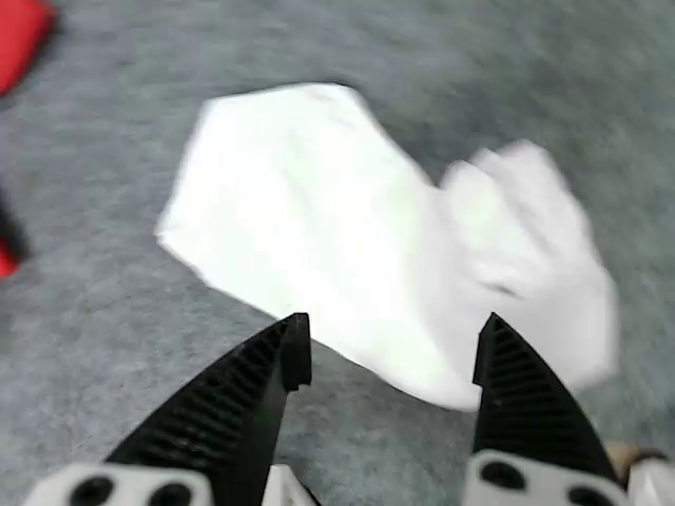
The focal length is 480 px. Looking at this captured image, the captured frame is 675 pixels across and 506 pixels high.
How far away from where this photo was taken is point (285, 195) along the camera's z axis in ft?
0.82

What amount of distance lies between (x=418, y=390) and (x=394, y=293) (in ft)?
0.19

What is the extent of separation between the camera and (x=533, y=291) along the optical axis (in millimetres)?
253

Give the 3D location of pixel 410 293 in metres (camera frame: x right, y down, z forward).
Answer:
(0.044, 0.024, 0.247)

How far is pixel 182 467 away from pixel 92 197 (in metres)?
0.20

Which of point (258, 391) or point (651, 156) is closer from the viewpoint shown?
point (258, 391)

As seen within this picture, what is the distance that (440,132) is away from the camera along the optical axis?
0.814ft

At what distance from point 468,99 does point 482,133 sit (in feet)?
0.06

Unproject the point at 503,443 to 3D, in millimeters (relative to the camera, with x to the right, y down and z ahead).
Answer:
(30, 33, 81)

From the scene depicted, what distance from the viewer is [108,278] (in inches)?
10.10

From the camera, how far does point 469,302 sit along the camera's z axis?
0.826 feet

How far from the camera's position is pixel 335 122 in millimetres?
244

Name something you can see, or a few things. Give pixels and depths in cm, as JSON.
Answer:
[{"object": "white shirt", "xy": [347, 244], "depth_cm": 24.8}, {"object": "red shirt", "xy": [21, 32], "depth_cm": 22.0}]

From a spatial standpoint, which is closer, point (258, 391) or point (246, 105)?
point (258, 391)

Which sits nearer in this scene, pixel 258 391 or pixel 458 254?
pixel 258 391

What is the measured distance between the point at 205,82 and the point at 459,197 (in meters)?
0.14

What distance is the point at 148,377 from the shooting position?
268 mm

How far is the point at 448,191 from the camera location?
24.4 cm
